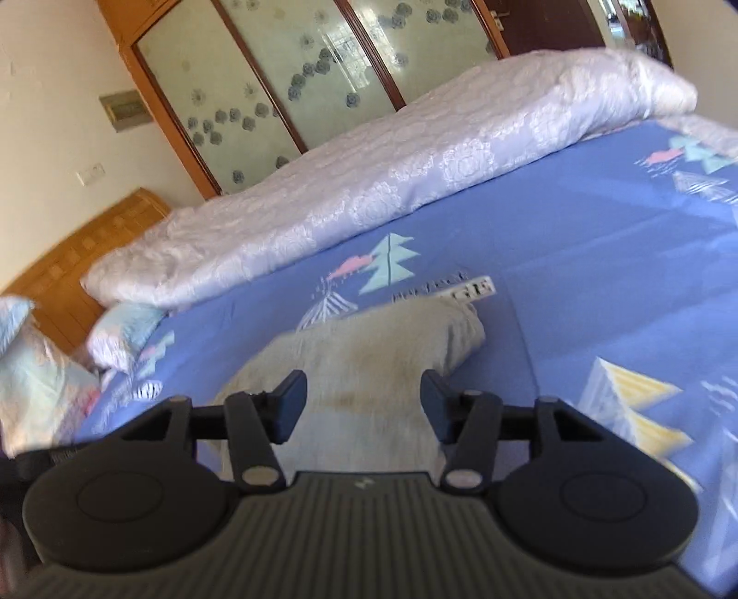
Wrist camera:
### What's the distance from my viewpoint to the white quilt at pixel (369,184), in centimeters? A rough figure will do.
68 centimeters

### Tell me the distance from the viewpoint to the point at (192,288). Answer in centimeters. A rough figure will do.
87 centimeters

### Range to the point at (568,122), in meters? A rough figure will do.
0.51 meters

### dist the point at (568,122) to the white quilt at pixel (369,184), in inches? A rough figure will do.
17 inches

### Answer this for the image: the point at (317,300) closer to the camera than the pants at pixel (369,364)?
no

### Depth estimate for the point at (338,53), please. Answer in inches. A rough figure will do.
60 inches

